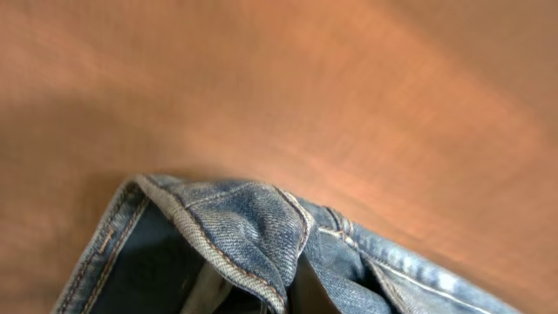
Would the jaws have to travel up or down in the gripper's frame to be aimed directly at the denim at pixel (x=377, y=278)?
down
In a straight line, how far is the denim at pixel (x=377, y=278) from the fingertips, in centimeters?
roughly 9.3 cm
